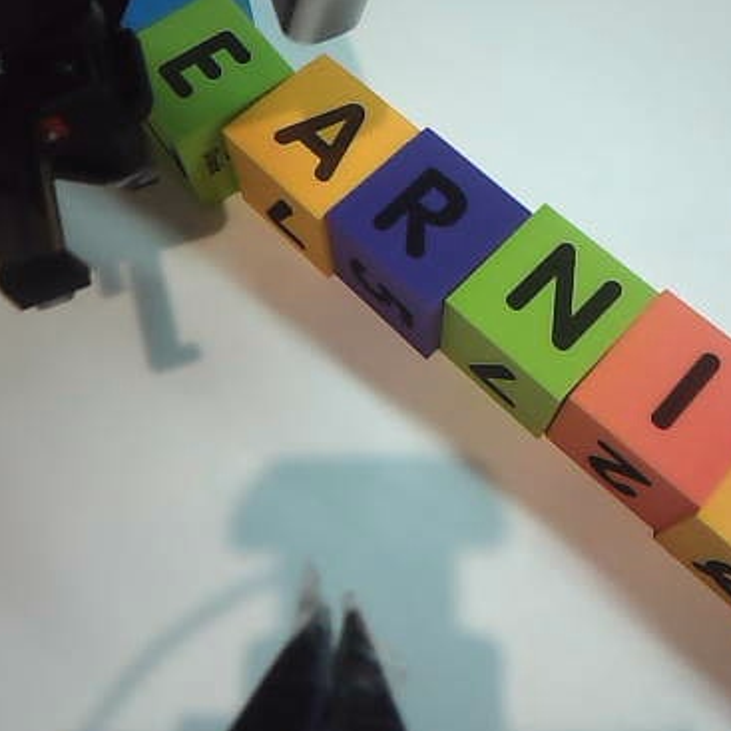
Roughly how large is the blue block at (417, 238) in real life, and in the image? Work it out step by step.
True size: about 6.3 cm
Opposite edges: (367, 300), (476, 168)
Apparent size = sqrt((476 - 367)^2 + (300 - 168)^2) = 171 px
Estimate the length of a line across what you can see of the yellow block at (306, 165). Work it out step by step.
True size: about 6.2 cm
Opposite edges: (265, 215), (369, 92)
Apparent size = sqrt((369 - 265)^2 + (215 - 92)^2) = 161 px
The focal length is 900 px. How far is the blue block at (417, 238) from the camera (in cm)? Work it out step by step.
Distance = focal length * true size / apparent size = 900 * 6.3 / 171 = 33.2 cm
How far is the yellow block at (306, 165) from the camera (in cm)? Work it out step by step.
Distance = focal length * true size / apparent size = 900 * 6.2 / 161 = 34.7 cm
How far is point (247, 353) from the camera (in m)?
0.340
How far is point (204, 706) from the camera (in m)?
0.291
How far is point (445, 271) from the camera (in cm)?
29.9
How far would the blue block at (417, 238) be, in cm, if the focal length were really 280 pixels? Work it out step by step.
Distance = focal length * true size / apparent size = 280 * 6.3 / 171 = 10.3 cm
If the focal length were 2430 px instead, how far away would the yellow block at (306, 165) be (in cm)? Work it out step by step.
Distance = focal length * true size / apparent size = 2430 * 6.2 / 161 = 93.6 cm
